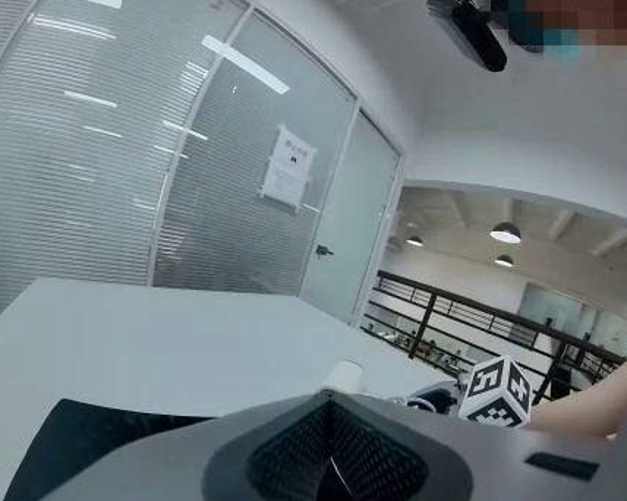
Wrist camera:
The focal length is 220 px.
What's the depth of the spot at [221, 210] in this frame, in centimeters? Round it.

126 cm

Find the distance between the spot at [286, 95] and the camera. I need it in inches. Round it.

54 in

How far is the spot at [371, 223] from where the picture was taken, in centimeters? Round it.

233 cm

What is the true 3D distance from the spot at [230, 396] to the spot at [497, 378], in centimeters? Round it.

37 cm

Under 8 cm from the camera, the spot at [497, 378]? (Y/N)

N

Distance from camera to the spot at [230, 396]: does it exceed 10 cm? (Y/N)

Y

